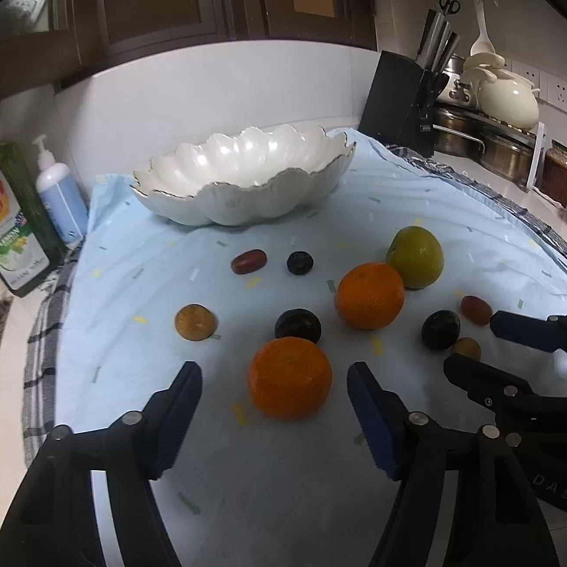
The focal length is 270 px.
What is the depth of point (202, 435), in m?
0.13
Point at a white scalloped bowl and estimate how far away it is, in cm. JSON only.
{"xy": [254, 175], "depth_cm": 37.8}
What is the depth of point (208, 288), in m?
0.22
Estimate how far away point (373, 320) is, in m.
0.16
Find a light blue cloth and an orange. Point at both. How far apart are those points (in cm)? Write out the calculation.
Light blue cloth: pixel (299, 493), depth ~ 10.7 cm
Orange: pixel (290, 374), depth ~ 12.4 cm
Difference in the image plane ~ 6.0 cm
Depth difference = 12.4 - 10.7 = 1.7 cm
Straight-line distance = sqrt(difference in the image plane**2 + depth difference**2) = sqrt(6.0**2 + 1.7**2) = 6.2 cm
